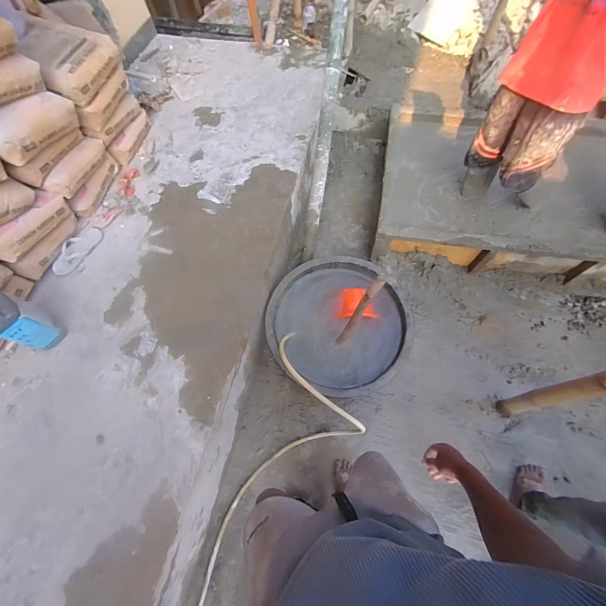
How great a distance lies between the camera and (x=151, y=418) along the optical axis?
1050mm

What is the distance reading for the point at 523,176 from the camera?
1164 mm

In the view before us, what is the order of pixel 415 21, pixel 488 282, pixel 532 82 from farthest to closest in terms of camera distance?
pixel 415 21 > pixel 488 282 > pixel 532 82

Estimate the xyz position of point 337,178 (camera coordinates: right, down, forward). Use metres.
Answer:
(0.232, -0.829, 1.928)

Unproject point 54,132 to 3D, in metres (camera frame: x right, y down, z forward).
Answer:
(-0.981, -0.676, 1.136)

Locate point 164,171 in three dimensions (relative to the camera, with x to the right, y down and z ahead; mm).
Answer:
(-724, -688, 1505)

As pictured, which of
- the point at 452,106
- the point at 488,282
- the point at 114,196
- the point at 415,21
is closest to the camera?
the point at 114,196

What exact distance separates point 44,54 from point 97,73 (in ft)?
0.56

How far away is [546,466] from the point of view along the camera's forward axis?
1.27m

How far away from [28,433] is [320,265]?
1.35m

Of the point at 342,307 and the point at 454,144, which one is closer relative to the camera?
the point at 342,307

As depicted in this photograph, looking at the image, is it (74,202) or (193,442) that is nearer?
(193,442)

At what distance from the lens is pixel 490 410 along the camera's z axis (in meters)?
1.39

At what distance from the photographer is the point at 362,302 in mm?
1046

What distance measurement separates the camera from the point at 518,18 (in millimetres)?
1899

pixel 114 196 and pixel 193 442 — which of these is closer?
pixel 193 442

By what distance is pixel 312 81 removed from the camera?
1.70m

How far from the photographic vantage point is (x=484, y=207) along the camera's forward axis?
4.813 feet

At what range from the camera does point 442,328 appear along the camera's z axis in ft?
5.12

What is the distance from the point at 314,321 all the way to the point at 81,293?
103.8 centimetres

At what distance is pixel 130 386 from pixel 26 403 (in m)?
0.41

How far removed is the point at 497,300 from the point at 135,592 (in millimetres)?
1921

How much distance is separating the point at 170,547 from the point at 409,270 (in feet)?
5.23
